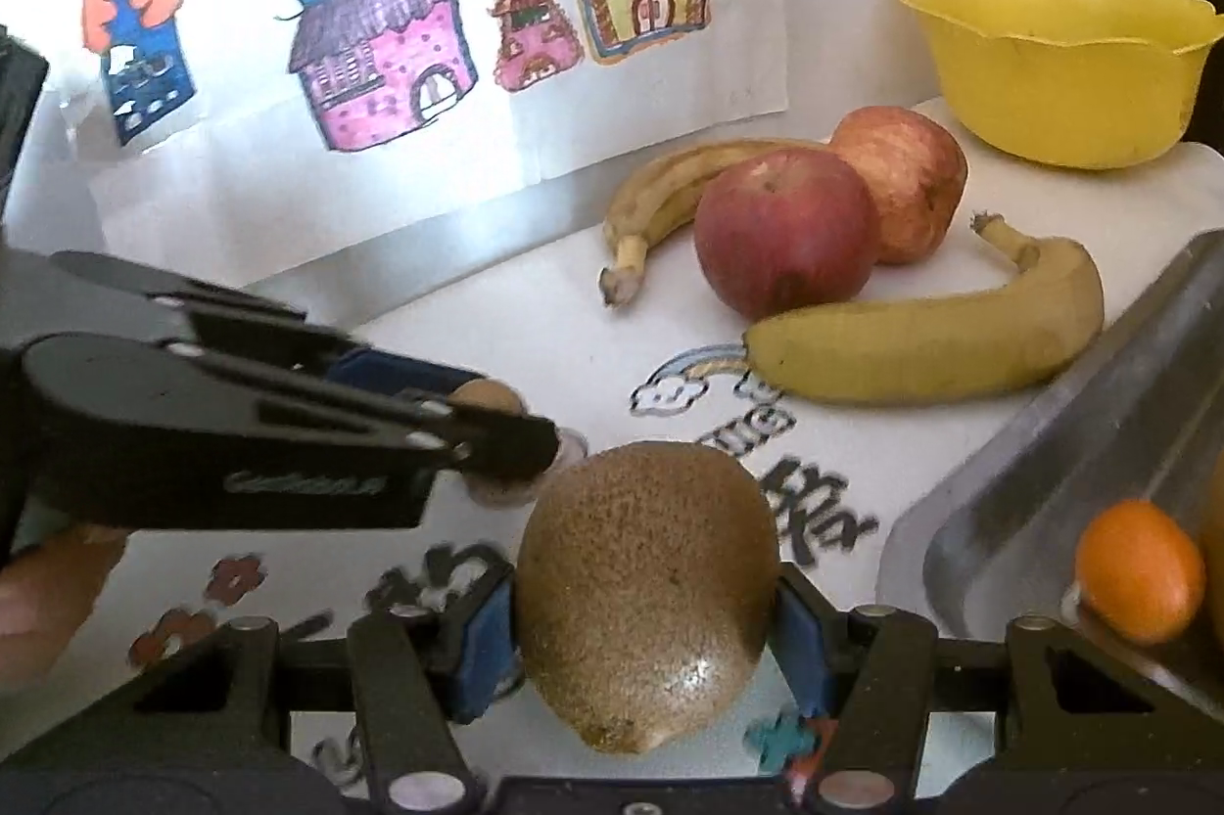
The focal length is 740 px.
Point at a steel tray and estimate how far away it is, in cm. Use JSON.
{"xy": [1223, 338], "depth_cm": 22.0}
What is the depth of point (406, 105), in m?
0.282
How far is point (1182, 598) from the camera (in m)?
0.120
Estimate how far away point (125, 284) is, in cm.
16.9
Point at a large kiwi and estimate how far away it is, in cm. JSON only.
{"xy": [647, 592], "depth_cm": 11.2}
